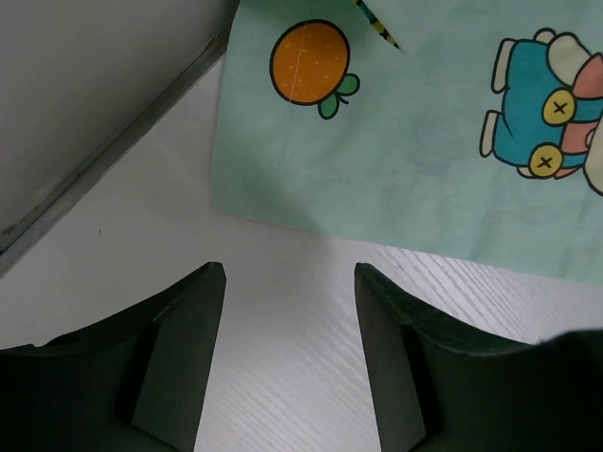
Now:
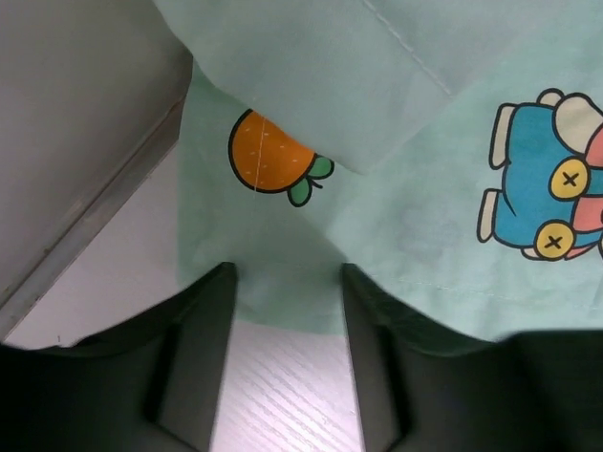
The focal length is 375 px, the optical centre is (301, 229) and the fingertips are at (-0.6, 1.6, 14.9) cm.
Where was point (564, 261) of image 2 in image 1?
[553, 180]
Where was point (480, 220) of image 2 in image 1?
[482, 137]
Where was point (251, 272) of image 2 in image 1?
[282, 178]
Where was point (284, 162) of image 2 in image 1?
[317, 78]
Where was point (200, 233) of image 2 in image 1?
[238, 138]
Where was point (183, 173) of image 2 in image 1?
[228, 82]
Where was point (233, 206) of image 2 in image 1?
[270, 115]
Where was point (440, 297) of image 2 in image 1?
[446, 207]
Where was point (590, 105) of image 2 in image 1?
[577, 44]
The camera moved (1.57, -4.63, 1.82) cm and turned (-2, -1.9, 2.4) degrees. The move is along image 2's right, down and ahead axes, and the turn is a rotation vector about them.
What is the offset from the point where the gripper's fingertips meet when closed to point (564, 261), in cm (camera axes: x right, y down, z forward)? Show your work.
Match in image 1: (553, 180)
Lens distortion: small
With the camera's turn undone = (553, 180) rotated by (2, 1.9, -2.4) degrees = (570, 154)
Disparity in y = 154 − 261 = -107 px
Pixels from centre = 154 − 229 = -75 px
Depth = (focal length × move down − pixels from centre × move ahead) ÷ disparity = (375 × (-4.63) − (-75) × 1.82) ÷ (-107) = (-1736.25 − (-136.5)) ÷ (-107) = -1599.75 ÷ (-107) = 15.0 cm
Right of the camera = (x − centre x) × depth ÷ focal length = (564 − 301) × 15.0 ÷ 375 = 10.5 cm
Down from the camera = (y − centre y) × depth ÷ focal length = (261 − 229) × 15.0 ÷ 375 = 1.3 cm
Offset = (right, down, depth) − fingertips = (10.5, 1.3, 15.0) − (-0.6, 1.6, 14.9) = (11.1, -0.3, 0.1) cm
Would the fingertips close on that exact spot? no
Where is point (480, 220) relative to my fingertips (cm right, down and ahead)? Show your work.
Match in image 1: (482, 137)
Lens distortion: small
With the camera's turn undone = (482, 137) rotated by (2, 1.9, -2.4) degrees = (495, 113)
Disparity in y = 113 − 220 = -107 px
Pixels from centre = 113 − 229 = -116 px
Depth = (focal length × move down − pixels from centre × move ahead) ÷ disparity = (375 × (-4.63) − (-116) × 1.82) ÷ (-107) = (-1736.25 − (-211.12)) ÷ (-107) = -1525.13 ÷ (-107) = 14.3 cm
Right of the camera = (x − centre x) × depth ÷ focal length = (480 − 301) × 14.3 ÷ 375 = 6.8 cm
Down from the camera = (y − centre y) × depth ÷ focal length = (220 − 229) × 14.3 ÷ 375 = -0.3 cm
Offset = (right, down, depth) − fingertips = (6.8, -0.3, 14.3) − (-0.6, 1.6, 14.9) = (7.4, -1.9, -0.6) cm
Would the fingertips close on that exact spot? no
